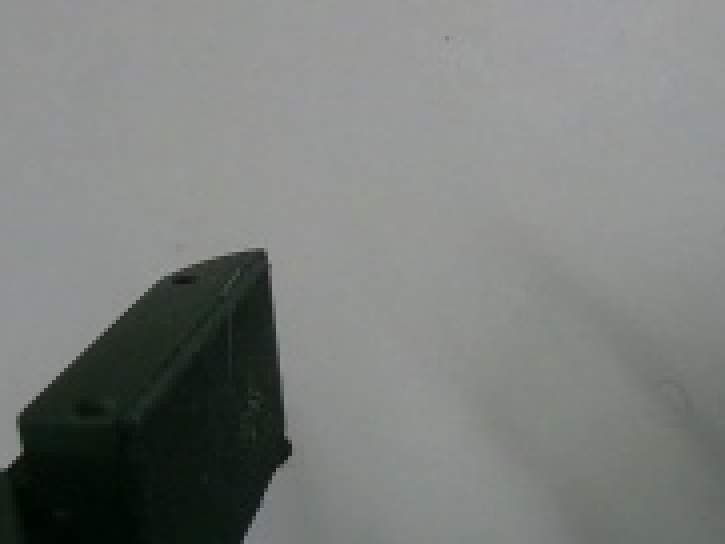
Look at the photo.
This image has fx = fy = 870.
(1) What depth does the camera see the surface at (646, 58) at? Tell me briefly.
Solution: I'd estimate 0.149 meters.
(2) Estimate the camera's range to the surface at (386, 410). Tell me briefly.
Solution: It's roughly 0.140 meters from the lens.
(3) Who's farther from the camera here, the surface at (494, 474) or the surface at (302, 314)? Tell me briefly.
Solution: The surface at (302, 314) is deeper.
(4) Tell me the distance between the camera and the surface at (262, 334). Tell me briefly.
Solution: I'd say 0.098 meters.
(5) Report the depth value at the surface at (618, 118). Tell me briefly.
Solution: 0.146 meters from the camera.
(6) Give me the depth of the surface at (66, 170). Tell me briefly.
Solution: Close to 0.188 meters.
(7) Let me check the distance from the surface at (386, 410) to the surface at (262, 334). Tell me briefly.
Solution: They're about 0.046 meters apart.
